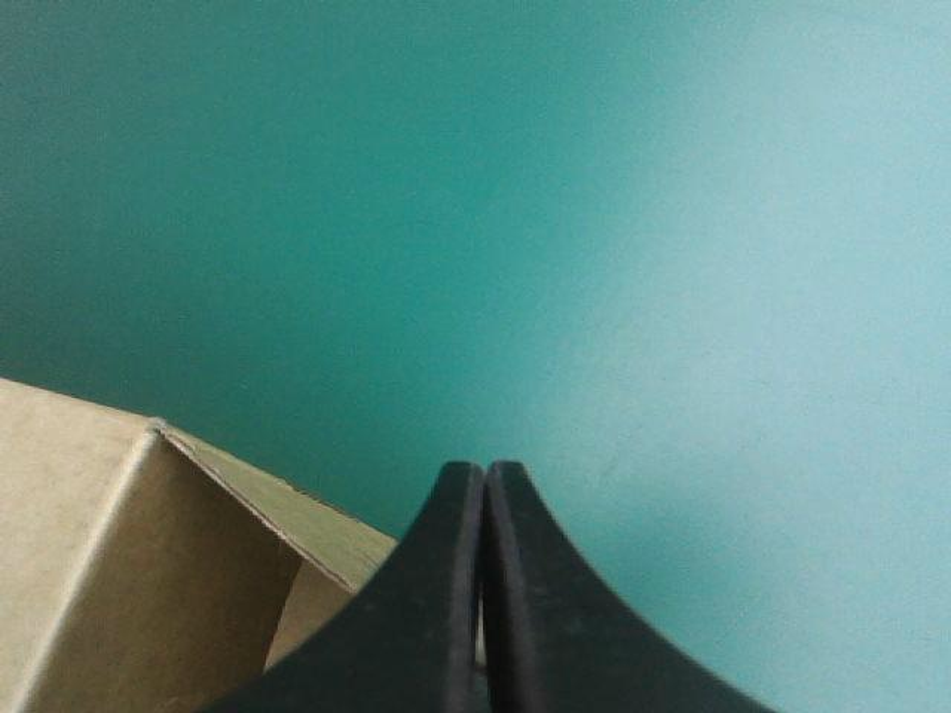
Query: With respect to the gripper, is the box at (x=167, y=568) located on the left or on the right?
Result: Left.
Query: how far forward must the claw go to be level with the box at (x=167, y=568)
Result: 34 mm.
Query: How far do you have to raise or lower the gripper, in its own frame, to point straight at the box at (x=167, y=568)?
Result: Down by 39 mm.
